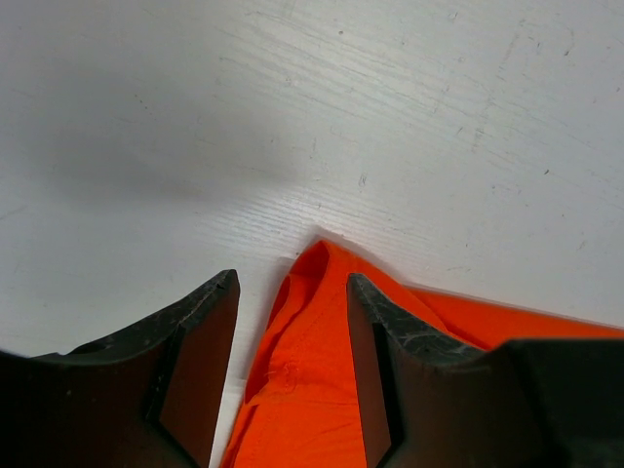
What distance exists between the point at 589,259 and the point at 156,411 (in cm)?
29.2

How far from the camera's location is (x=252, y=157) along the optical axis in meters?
0.181

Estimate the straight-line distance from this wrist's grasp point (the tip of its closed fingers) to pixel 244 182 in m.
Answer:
0.061

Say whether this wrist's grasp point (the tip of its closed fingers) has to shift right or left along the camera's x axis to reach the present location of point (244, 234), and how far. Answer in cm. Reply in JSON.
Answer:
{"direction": "left", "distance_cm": 2.6}

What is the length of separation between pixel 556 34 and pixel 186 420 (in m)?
0.229

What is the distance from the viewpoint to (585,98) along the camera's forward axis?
205mm

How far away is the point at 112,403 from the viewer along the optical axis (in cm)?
5.7

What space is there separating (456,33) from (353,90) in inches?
2.15

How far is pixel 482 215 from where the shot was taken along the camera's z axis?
22.3 centimetres

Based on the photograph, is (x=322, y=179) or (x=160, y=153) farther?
(x=322, y=179)

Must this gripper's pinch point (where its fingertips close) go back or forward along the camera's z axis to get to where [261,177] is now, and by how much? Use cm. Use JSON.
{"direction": "forward", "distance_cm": 3.7}

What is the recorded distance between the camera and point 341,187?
19.7 cm

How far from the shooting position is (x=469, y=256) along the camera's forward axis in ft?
0.770

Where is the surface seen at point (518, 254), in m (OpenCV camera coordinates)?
(0.137, 0.011, 0.243)

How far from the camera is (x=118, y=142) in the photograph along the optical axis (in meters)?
0.166

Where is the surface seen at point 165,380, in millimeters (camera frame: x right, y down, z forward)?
(-28, 29, 77)

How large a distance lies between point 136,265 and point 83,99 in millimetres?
80

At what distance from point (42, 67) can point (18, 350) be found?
144 mm

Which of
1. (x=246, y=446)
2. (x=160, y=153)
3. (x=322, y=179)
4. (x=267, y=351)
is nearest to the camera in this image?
(x=160, y=153)

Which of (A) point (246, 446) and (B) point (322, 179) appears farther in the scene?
(A) point (246, 446)

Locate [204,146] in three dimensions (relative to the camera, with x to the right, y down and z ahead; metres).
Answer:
(-0.046, -0.041, 0.174)

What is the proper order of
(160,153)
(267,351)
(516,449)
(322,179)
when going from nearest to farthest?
(516,449) → (160,153) → (322,179) → (267,351)

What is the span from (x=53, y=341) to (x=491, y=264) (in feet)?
0.848

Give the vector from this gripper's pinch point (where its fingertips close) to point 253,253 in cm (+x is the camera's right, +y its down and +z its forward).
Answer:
(-2.1, -0.8, 5.4)

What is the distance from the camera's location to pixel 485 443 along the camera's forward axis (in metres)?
0.042

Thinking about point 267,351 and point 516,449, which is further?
point 267,351

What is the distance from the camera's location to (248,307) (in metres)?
0.217
